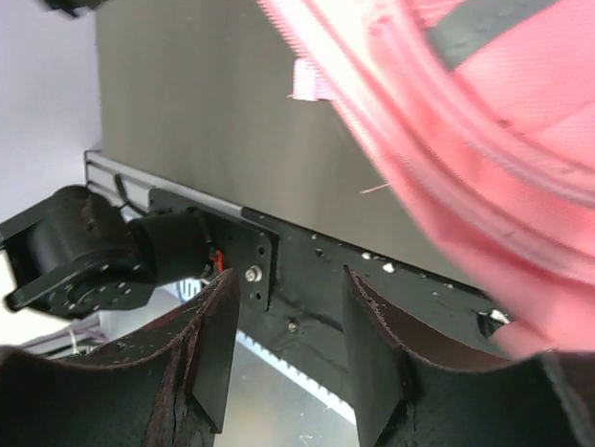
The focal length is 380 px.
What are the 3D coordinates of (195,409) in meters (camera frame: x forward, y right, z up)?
(0.083, -0.023, -0.042)

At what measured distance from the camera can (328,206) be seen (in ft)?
0.853

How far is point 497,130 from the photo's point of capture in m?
0.173

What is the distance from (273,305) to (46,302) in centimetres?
15.9

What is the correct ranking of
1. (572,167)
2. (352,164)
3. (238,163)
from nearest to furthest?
(572,167), (352,164), (238,163)

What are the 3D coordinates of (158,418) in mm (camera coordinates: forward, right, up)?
(61, -23, -32)

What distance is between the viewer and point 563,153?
159 millimetres

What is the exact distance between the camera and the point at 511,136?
17.0 cm

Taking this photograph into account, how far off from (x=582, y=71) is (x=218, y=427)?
189 mm

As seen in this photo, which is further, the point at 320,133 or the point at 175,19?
the point at 175,19

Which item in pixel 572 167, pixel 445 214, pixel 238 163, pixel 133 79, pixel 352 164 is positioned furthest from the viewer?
pixel 133 79

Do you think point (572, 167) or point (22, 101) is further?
point (22, 101)

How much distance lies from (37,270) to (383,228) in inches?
9.02

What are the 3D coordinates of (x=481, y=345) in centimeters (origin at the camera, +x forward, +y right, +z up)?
(19.9, 9.9, -6.5)

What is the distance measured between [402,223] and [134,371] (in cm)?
19.2

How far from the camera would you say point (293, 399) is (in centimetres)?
31.0

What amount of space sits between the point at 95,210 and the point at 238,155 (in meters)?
0.118

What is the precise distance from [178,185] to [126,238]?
0.414ft

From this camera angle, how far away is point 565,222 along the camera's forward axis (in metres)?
0.162

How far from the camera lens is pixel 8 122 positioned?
1.551 ft

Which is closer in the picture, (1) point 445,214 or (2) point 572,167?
(2) point 572,167

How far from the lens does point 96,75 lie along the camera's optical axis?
525mm

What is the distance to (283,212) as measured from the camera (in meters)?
0.292
